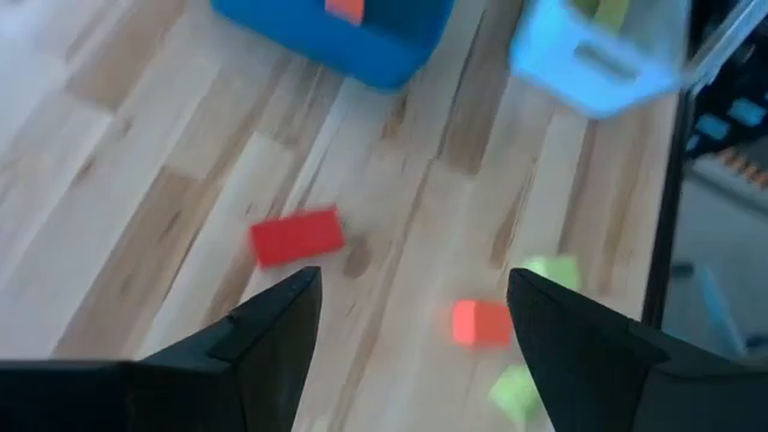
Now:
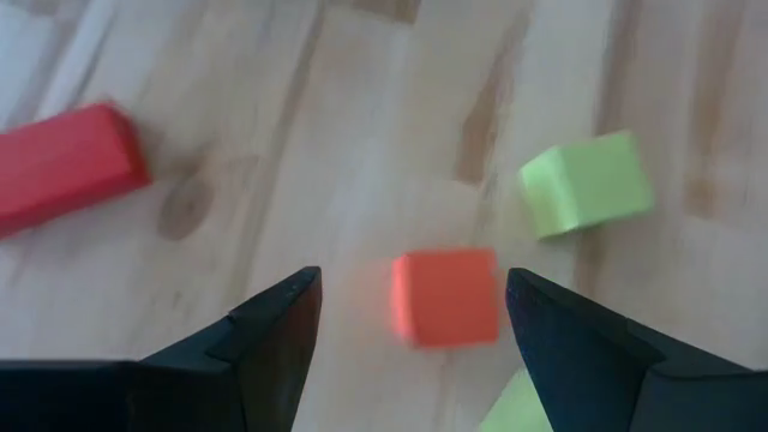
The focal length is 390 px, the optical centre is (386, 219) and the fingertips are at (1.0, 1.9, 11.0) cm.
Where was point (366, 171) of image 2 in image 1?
[447, 253]
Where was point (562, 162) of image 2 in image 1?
[544, 268]
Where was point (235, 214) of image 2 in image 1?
[382, 268]
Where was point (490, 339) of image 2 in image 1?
[504, 343]
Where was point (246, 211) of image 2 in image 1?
[387, 268]
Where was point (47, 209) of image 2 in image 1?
[292, 257]
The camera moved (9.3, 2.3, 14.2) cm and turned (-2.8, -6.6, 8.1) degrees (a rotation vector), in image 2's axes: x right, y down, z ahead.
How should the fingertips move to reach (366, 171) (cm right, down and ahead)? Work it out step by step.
In image 1: (447, 253)
Lens distortion: small
Corrected for the turn = (447, 253) rotated by (2.8, 6.6, -8.1) degrees = (497, 222)
Parallax in x = 497 - 366 = 131 px
Pixels from centre = 497 - 386 = 111 px
Depth = (focal length * move right - pixels from centre * move ahead) / parallax = (390 * 9.3 - 111 * 14.2) / 131 = (3627 - 1576.2) / 131 = 2050.8 / 131 = 15.7 cm
Right of the camera = (x - centre x) * depth / focal length = (366 - 386) * 15.7 / 390 = -0.8 cm
Down from the camera = (y - centre y) * depth / focal length = (171 - 219) * 15.7 / 390 = -1.9 cm
From the fingertips = (right, down, depth) - fingertips = (-0.8, -1.9, 15.7) - (1.0, 1.9, 11.0) = (-1.8, -3.8, 4.7) cm
Would closing now pinch that exact spot? no
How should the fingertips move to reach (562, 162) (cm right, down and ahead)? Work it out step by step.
In image 1: (544, 268)
Lens distortion: small
Corrected for the turn = (544, 268) rotated by (2.8, 6.6, -8.1) degrees = (603, 224)
Parallax in y = 224 - 162 = 62 px
Pixels from centre = 224 - 219 = 5 px
Depth = (focal length * move down - pixels from centre * move ahead) / parallax = (390 * 2.3 - 5 * 14.2) / 62 = (897 - 71) / 62 = 826 / 62 = 13.3 cm
Right of the camera = (x - centre x) * depth / focal length = (562 - 386) * 13.3 / 390 = 6.0 cm
Down from the camera = (y - centre y) * depth / focal length = (162 - 219) * 13.3 / 390 = -1.9 cm
From the fingertips = (right, down, depth) - fingertips = (6.0, -1.9, 13.3) - (1.0, 1.9, 11.0) = (5.0, -3.8, 2.3) cm
Would closing now pinch that exact spot? no
